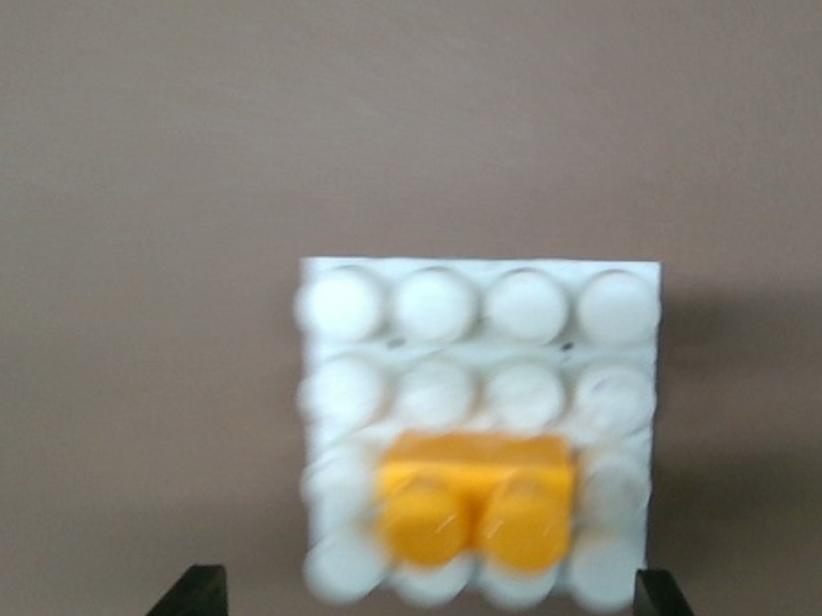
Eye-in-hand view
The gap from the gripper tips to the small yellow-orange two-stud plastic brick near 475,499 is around 5.7 centimetres.
